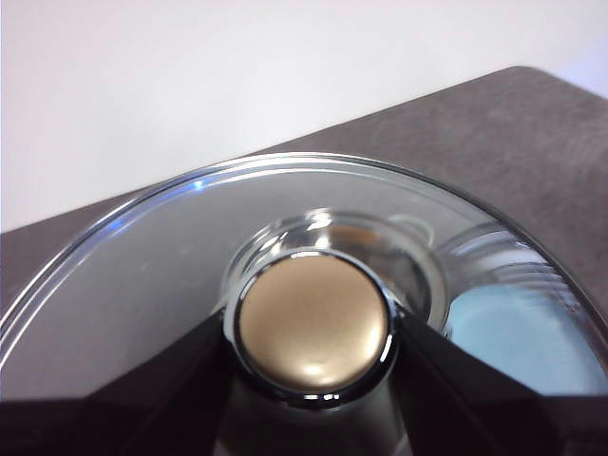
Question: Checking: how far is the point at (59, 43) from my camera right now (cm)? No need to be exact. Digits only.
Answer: 61

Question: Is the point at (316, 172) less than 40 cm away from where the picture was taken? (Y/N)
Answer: Y

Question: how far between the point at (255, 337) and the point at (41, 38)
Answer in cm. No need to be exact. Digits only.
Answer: 69

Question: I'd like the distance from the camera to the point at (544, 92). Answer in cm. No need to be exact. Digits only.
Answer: 99

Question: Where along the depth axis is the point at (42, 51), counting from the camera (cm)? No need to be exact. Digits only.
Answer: 61

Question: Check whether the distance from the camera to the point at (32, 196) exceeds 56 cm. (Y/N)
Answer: Y

